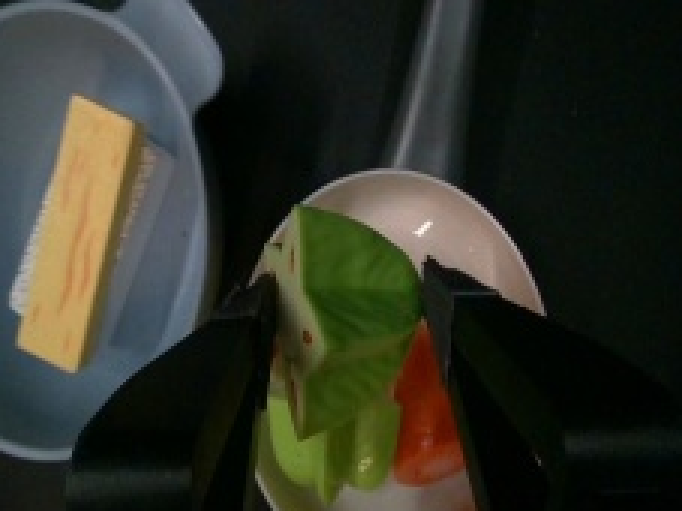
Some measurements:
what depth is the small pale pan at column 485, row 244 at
174 mm

